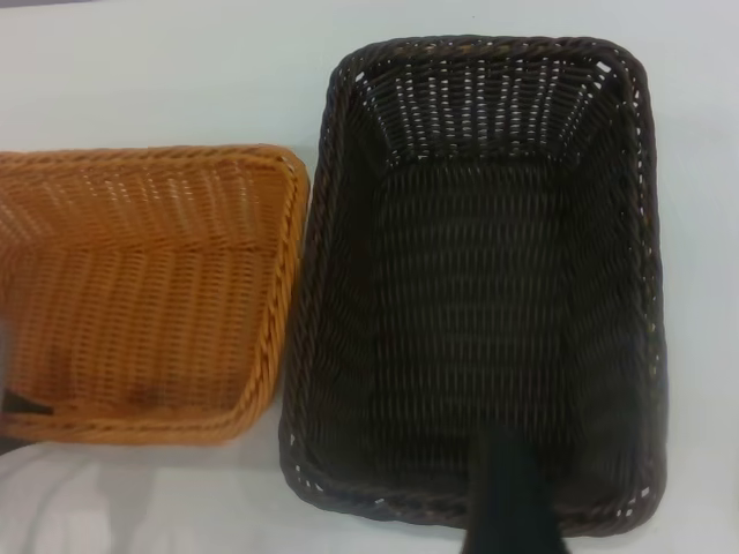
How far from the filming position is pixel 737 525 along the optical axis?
0.421 metres

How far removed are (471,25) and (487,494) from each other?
570 mm

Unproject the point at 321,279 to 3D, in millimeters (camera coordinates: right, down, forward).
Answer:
(-25, -2, 412)

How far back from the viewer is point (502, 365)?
461mm

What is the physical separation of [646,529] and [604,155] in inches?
9.23

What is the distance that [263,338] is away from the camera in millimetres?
411

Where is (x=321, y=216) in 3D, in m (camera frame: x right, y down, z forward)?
(-0.026, -0.041, 0.430)

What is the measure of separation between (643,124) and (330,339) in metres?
0.230

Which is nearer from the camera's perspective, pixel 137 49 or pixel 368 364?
pixel 368 364

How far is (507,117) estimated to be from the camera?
503 mm

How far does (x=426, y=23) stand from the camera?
61.3 cm

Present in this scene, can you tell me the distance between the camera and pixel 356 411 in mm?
445

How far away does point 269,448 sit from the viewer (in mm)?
482

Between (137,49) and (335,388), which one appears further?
(137,49)

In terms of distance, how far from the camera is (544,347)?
46.2 centimetres

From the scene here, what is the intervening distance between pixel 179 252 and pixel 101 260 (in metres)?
0.064

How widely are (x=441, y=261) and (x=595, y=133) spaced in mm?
134

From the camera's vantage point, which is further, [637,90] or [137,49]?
[137,49]

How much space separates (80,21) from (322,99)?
27.3cm

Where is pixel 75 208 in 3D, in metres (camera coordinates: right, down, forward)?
(-0.216, -0.057, 0.531)

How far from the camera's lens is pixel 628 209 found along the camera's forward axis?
16.14 inches
